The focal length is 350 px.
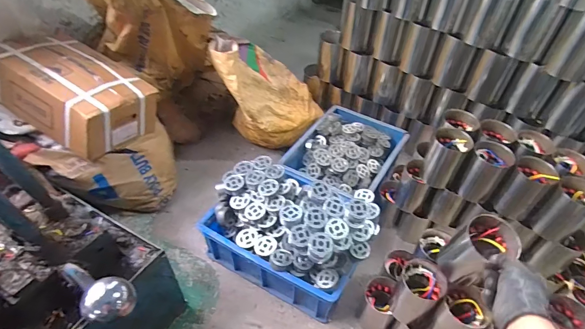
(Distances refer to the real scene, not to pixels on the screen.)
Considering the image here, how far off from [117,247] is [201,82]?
0.80m

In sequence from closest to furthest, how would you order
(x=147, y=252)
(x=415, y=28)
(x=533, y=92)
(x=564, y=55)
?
(x=147, y=252) → (x=564, y=55) → (x=533, y=92) → (x=415, y=28)

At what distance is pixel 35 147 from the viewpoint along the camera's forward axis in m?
0.80

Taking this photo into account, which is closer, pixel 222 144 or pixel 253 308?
pixel 253 308

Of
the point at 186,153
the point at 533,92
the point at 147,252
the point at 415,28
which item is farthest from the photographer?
the point at 186,153

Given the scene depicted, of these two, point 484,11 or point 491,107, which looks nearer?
point 484,11

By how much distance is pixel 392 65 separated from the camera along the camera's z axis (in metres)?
1.26

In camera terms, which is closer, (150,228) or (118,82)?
(118,82)

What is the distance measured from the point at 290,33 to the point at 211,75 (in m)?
1.21

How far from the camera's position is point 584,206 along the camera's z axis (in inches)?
27.41

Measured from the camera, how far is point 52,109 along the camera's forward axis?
0.92 m

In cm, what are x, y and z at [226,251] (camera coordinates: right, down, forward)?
(-17.2, 23.3, 94.2)

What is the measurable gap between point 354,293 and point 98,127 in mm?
789

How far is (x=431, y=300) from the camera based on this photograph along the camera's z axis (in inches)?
27.37

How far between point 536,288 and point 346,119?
905mm

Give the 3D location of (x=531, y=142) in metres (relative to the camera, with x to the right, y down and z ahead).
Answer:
(0.632, -0.059, 0.866)

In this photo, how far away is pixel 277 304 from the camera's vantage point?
0.91 m

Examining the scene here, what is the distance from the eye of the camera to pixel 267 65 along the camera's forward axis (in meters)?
1.36

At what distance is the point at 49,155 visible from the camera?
0.96 m

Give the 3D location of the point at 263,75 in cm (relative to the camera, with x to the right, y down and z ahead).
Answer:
(-10.2, -32.9, 132.4)

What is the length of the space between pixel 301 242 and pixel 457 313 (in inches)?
14.82

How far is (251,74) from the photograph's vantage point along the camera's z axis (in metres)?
1.25

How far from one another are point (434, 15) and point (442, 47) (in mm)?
100
